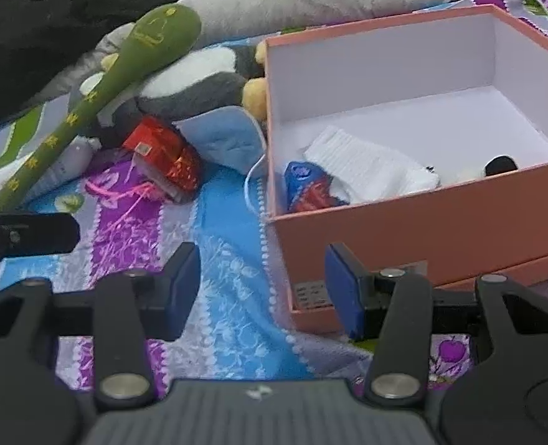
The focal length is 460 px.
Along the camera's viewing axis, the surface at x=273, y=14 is 30 inches out.
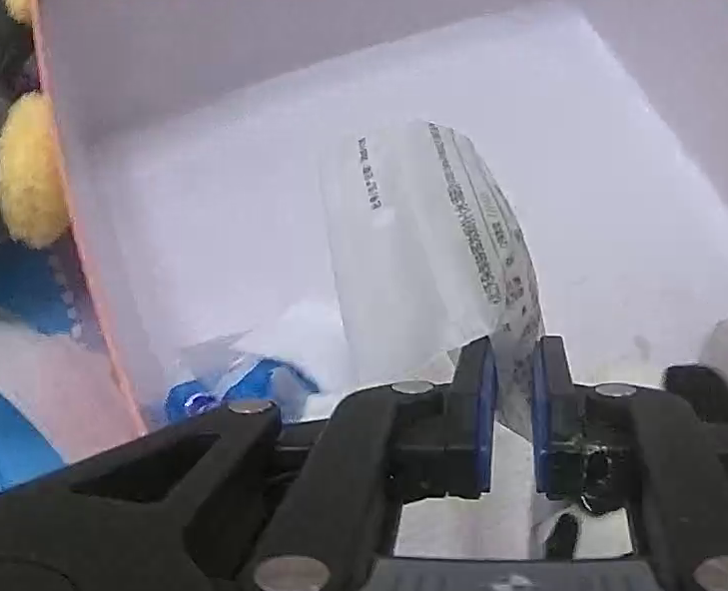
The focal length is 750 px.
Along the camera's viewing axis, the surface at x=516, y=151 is 15 inches out.
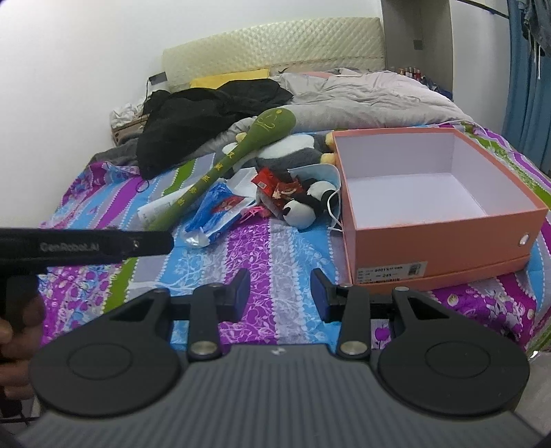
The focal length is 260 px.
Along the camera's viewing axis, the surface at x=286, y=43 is 67 inches out.
